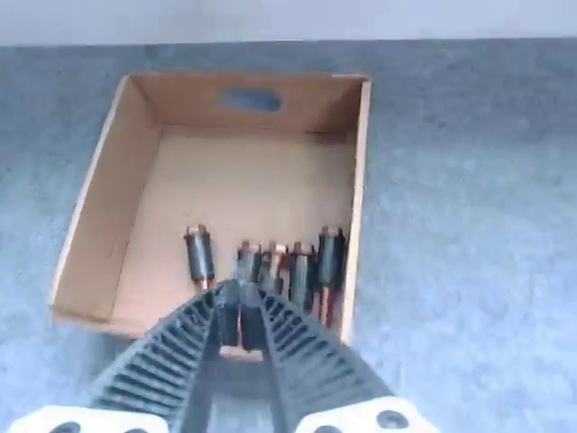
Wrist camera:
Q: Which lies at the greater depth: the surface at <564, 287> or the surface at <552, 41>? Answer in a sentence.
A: Out of the surface at <564, 287> and the surface at <552, 41>, the one further from the camera is the surface at <552, 41>.
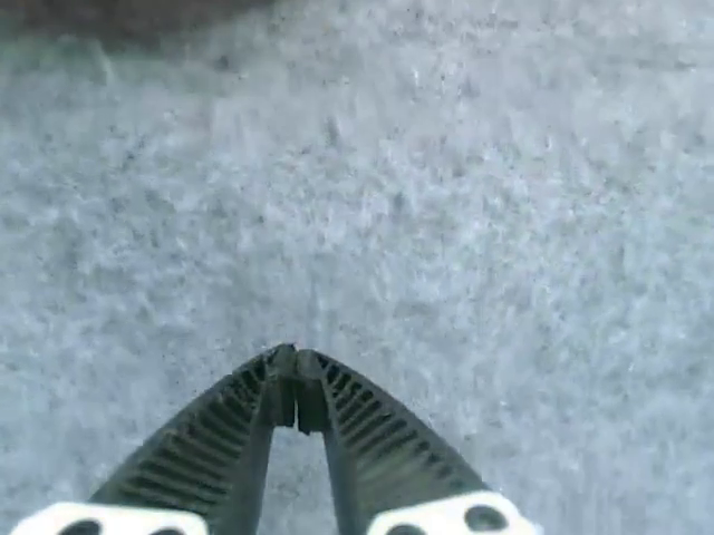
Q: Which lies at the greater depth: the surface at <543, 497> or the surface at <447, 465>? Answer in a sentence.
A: Out of the surface at <543, 497> and the surface at <447, 465>, the one further from the camera is the surface at <543, 497>.
